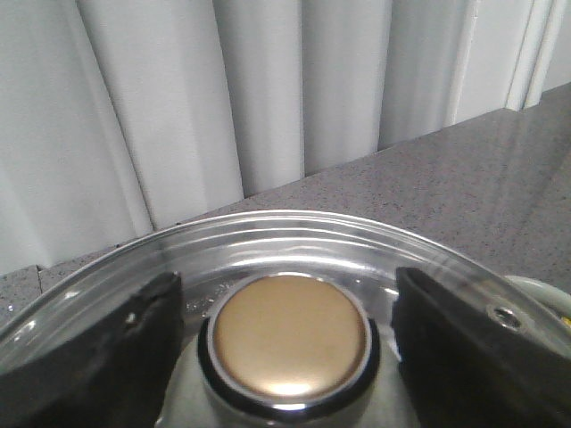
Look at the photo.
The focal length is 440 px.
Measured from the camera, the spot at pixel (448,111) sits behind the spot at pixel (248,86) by 170 mm.
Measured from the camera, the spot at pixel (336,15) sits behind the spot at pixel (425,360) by 383 mm.
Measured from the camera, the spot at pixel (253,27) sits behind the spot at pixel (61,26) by 101 mm.
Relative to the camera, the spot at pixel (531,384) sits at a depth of 62 mm.
